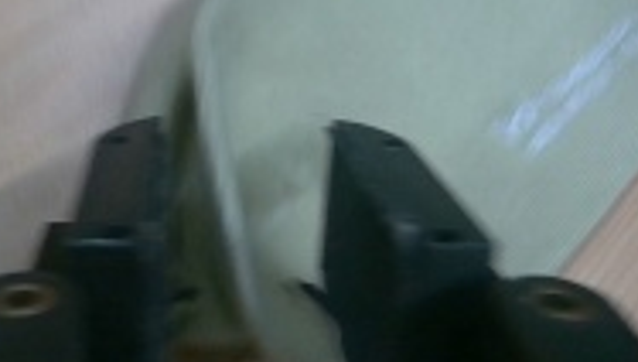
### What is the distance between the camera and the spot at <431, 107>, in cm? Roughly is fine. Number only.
14

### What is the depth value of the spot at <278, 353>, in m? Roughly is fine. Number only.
0.11

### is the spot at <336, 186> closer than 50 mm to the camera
No.

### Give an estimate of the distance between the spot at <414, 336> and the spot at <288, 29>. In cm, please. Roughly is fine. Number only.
7

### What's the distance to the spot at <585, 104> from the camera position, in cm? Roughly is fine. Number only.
16

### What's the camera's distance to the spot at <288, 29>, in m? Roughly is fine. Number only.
0.13

